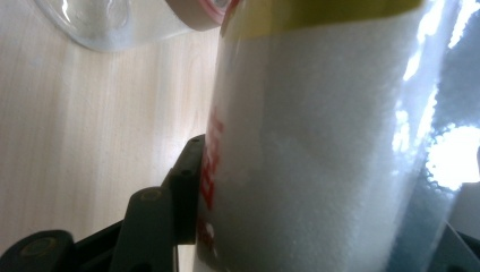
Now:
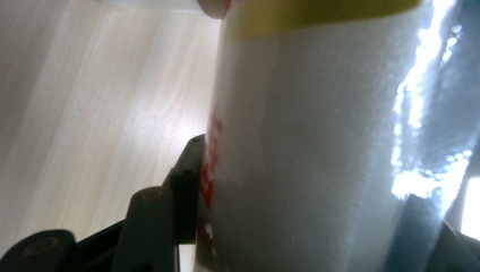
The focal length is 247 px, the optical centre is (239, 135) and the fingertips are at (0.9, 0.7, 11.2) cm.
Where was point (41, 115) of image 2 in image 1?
[75, 165]
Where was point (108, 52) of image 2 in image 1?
[119, 95]
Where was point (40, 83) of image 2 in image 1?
[67, 137]
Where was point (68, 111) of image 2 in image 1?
[97, 157]
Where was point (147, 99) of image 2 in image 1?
[166, 129]
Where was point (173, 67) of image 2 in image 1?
[183, 93]
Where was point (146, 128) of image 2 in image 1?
[173, 157]
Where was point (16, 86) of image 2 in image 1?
[50, 145]
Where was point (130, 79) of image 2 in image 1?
[146, 114]
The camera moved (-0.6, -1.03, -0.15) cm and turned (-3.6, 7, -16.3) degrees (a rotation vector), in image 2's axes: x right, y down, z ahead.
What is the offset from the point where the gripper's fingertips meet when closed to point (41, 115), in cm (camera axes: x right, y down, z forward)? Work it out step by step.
Match in image 1: (75, 165)
Lens distortion: small
With the camera's turn undone = (75, 165) rotated by (3.6, -7, 16.3) degrees = (28, 95)
Shift in y = 95 − 115 = -20 px
Pixels from centre = 95 − 135 = -40 px
Depth = (focal length × move down − pixels from centre × move ahead) ÷ shift = (247 × (-1.03) − (-40) × (-0.15)) ÷ (-20) = (-254.41 − 6) ÷ (-20) = -260.41 ÷ (-20) = 13.0 cm
Right of the camera ≈ -10.6 cm
Down from the camera ≈ -1.1 cm
From the fingertips = (right, down, depth) − fingertips = (-10.6, -1.1, 13.0) − (0.9, 0.7, 11.2) = (-11.5, -1.8, 1.8) cm
Would the fingertips close on that exact spot? no
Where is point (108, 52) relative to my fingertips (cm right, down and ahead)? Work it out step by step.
Match in image 1: (119, 95)
Lens distortion: small
With the camera's turn undone = (119, 95) rotated by (3.6, -7, 16.3) degrees = (97, 36)
Shift in y = 36 − 52 = -16 px
Pixels from centre = 36 − 135 = -99 px
Depth = (focal length × move down − pixels from centre × move ahead) ÷ shift = (247 × (-1.03) − (-99) × (-0.15)) ÷ (-16) = (-254.41 − 14.85) ÷ (-16) = -269.26 ÷ (-16) = 16.8 cm
Right of the camera = (x − centre x) × depth ÷ focal length = (108 − 239) × 16.8 ÷ 247 = -8.9 cm
Down from the camera = (y − centre y) × depth ÷ focal length = (52 − 135) × 16.8 ÷ 247 = -5.6 cm
From the fingertips = (right, down, depth) − fingertips = (-8.9, -5.6, 16.8) − (0.9, 0.7, 11.2) = (-9.8, -6.3, 5.6) cm
Would the fingertips close on that exact spot? no
